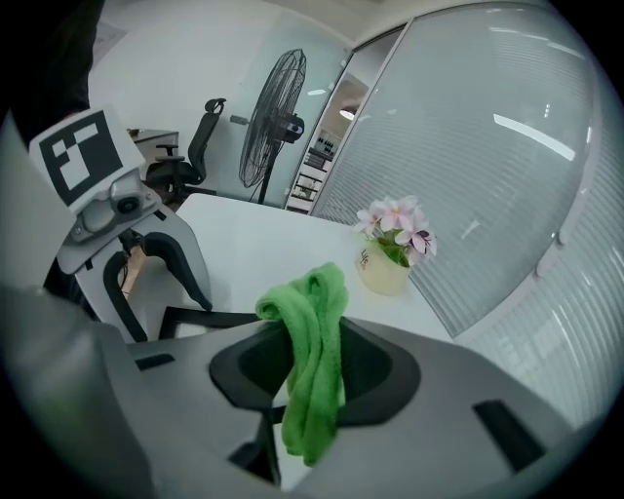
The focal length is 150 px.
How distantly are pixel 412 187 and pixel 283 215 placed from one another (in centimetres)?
47.3

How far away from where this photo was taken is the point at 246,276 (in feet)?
0.62

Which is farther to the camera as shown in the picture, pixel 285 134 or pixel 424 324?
pixel 285 134

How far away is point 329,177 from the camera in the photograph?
3.293 feet

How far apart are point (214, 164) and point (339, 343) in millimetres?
1913

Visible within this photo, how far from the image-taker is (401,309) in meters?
0.28

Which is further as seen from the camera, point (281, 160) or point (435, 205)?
point (281, 160)

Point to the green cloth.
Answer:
[318,400]

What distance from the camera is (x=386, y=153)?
1.928ft

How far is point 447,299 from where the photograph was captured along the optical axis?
0.33m

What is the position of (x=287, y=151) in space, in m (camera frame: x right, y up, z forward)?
(-0.411, 1.112, 1.538)

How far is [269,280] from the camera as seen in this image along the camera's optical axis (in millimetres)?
204

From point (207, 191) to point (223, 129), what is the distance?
0.74 metres

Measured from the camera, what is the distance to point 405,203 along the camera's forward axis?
0.21 metres

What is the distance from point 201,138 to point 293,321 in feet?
5.18

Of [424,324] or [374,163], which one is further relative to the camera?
[374,163]

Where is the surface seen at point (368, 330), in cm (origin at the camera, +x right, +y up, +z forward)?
(2.8, -5.2, 7.9)

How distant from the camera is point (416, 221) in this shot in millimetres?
202
